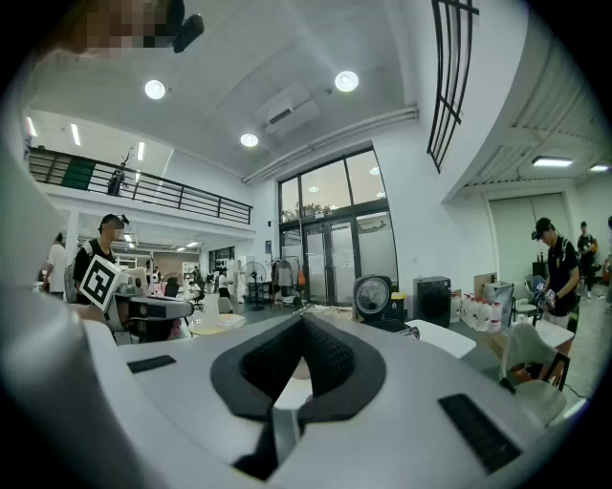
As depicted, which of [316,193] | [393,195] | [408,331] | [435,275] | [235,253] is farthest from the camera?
[235,253]

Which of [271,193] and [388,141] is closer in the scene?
[388,141]

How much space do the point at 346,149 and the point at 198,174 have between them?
15.023 ft

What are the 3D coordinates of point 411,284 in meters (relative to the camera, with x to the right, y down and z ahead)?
(2.336, 0.922, 2.630)

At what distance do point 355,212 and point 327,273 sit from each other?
1838mm

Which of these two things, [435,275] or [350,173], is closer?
[435,275]

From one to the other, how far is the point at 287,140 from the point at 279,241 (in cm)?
352.9

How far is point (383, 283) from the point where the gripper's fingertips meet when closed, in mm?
902

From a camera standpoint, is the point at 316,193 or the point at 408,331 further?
the point at 316,193

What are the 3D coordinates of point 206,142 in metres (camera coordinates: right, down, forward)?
(-3.082, -3.133, 3.516)

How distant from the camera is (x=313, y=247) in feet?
14.06

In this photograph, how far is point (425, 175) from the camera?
2.58 m

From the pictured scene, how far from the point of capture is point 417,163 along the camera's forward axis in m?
2.67

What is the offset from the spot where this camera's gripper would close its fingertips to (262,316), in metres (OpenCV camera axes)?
(-1.006, 1.801, 3.151)

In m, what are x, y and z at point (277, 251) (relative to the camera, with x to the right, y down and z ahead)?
(-0.861, 0.336, 4.756)

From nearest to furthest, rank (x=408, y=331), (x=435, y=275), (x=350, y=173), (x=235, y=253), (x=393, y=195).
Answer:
1. (x=408, y=331)
2. (x=435, y=275)
3. (x=393, y=195)
4. (x=350, y=173)
5. (x=235, y=253)

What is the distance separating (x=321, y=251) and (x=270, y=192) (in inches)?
112.89

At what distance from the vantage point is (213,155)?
4009 mm

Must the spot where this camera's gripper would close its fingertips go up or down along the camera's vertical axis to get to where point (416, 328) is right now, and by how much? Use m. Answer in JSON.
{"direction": "down", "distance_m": 0.363}

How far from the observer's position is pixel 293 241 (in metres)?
4.71

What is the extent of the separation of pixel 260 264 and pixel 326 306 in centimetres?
253.7

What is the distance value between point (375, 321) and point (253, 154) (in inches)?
231.31

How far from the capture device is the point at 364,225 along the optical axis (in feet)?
11.71

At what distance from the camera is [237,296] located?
4711 millimetres

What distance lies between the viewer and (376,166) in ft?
11.48

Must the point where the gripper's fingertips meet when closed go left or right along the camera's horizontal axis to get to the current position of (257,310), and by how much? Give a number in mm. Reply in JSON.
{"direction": "left", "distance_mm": 1273}

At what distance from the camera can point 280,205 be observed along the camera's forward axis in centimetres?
514.6
